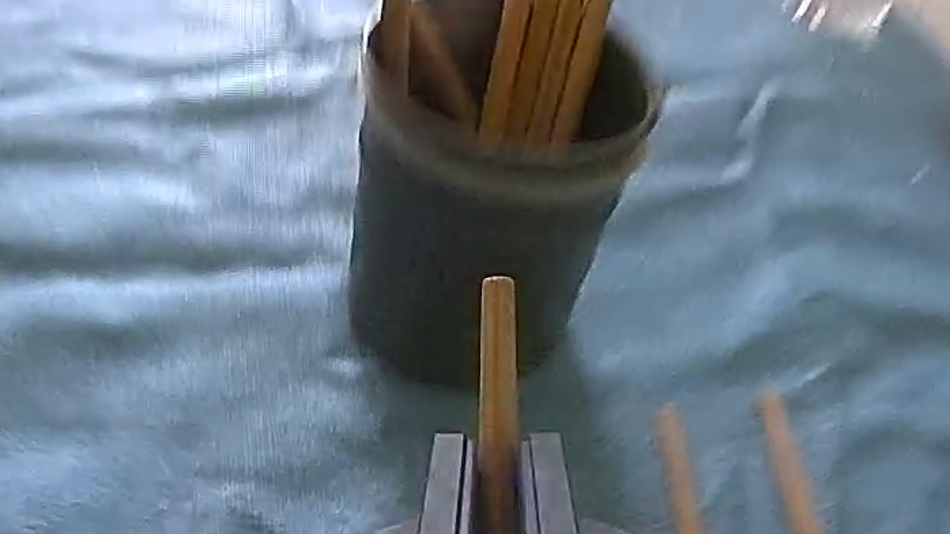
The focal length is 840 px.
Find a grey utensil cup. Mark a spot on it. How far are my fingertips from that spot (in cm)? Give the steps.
Where the fingertips would meet: pixel (496, 460), depth ≈ 13.1 cm
Grey utensil cup: pixel (448, 210), depth ≈ 20.9 cm
Forward = object depth - fingertip depth = 20.9 - 13.1 = 7.8 cm
Right of the fingertips ≈ -1.2 cm
Down from the fingertips ≈ -4.3 cm
Straight-line distance = √(forward² + right² + down²) = √(7.8² + (-1.2)² + (-4.3)²) = 9.0 cm
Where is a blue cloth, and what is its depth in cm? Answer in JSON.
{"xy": [2, 388], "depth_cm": 22.9}
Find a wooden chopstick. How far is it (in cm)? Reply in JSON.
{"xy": [788, 467], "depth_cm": 26.2}
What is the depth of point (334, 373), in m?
0.259
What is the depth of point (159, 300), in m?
0.265
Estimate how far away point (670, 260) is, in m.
0.321
